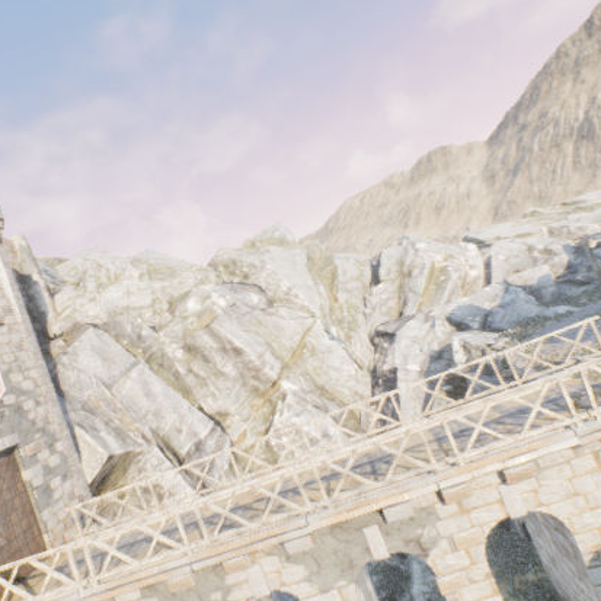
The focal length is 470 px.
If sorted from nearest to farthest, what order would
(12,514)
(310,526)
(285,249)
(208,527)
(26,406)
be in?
(310,526) < (208,527) < (12,514) < (26,406) < (285,249)

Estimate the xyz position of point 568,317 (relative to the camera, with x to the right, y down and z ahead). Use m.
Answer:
(12.30, 0.86, 23.32)

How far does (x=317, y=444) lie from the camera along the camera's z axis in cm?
2566

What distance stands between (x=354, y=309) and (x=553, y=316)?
12096mm

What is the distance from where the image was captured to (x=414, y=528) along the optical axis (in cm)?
1081

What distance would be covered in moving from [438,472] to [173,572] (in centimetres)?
660

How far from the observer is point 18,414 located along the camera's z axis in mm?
15466

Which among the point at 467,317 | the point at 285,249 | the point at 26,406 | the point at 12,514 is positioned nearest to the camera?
the point at 12,514

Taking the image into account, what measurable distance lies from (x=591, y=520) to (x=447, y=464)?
3.05 metres

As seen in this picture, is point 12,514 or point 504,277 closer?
point 12,514

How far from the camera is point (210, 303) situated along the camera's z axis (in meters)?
29.5

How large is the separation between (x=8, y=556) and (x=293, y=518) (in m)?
9.25

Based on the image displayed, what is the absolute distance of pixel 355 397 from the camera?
28296 millimetres

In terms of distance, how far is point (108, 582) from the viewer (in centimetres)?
1081

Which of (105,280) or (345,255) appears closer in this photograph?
(105,280)

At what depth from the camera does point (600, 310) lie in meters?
21.5

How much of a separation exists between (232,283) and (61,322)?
12.5 m

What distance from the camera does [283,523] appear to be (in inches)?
425

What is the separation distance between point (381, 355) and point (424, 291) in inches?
205

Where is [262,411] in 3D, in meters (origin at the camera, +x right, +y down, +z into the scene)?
(-2.30, 6.37, 26.52)

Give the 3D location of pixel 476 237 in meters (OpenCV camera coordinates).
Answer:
(15.84, -5.68, 45.06)

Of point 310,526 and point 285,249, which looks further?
point 285,249

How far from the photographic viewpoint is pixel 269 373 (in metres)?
27.2
